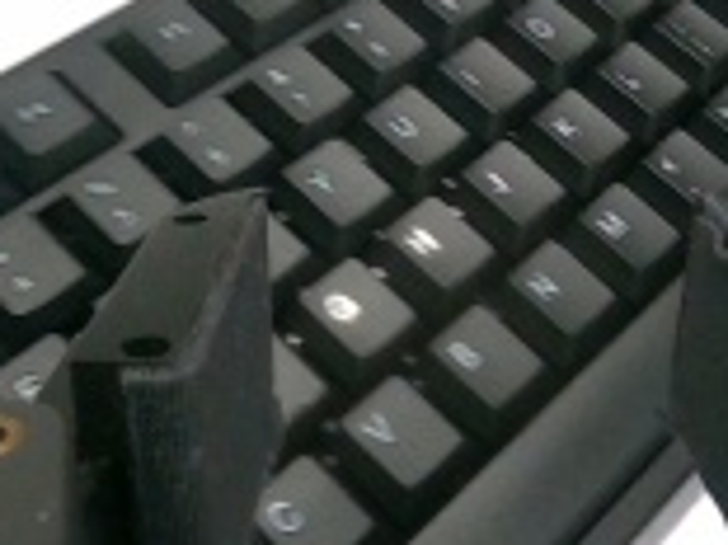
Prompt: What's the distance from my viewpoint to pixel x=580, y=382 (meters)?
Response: ~0.16 meters

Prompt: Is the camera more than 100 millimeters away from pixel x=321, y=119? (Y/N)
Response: Y

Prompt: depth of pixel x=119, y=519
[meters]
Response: ~0.08 meters

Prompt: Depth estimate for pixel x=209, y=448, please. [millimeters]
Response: ~85 millimeters

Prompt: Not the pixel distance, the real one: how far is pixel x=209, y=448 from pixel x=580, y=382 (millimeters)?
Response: ~85 millimeters

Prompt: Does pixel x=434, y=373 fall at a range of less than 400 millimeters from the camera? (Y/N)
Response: Y

